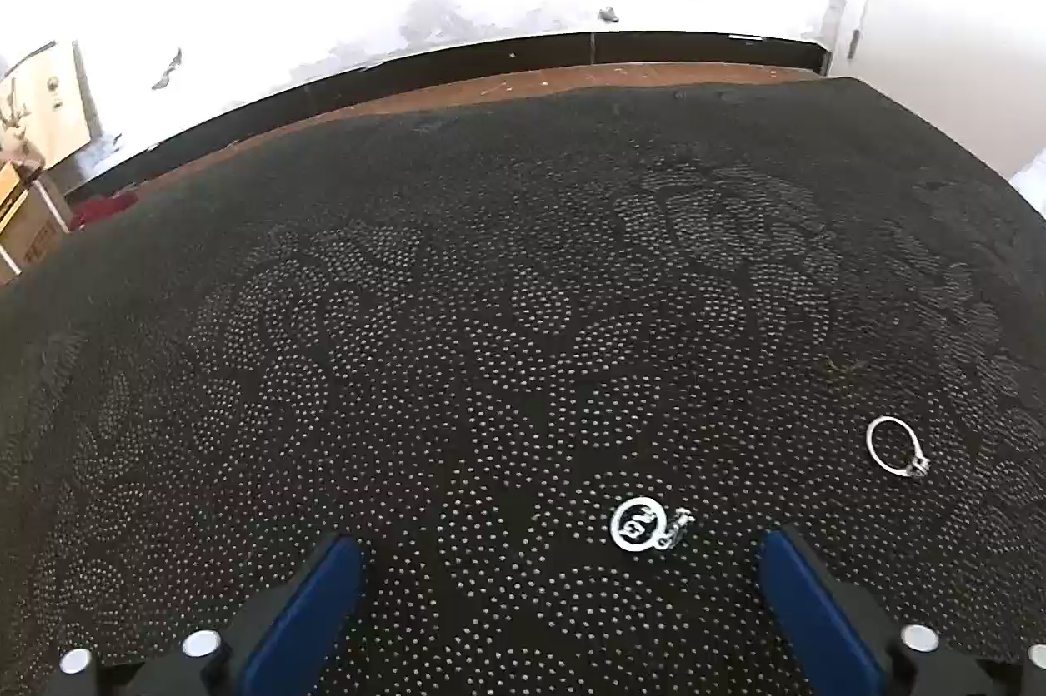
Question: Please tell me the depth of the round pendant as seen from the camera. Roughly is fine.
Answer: 12 cm

